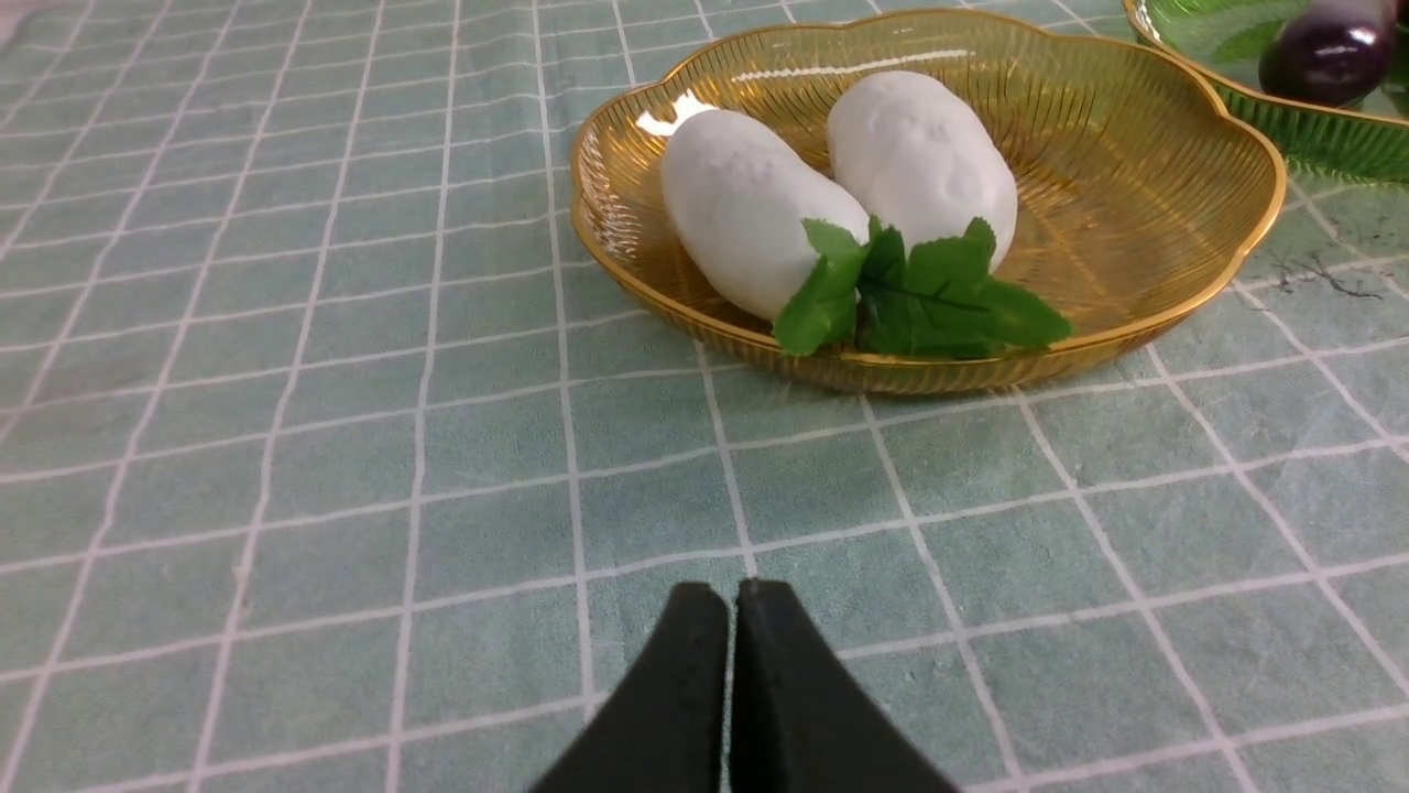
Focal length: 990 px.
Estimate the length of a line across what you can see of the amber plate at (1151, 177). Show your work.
Physical size: about 23.4 cm
Edge pixels: (572, 202), (1281, 202)
Size in the image = 1281 - 572 = 709 px
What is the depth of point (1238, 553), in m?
0.266
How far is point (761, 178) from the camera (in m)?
0.319
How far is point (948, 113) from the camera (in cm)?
34.9
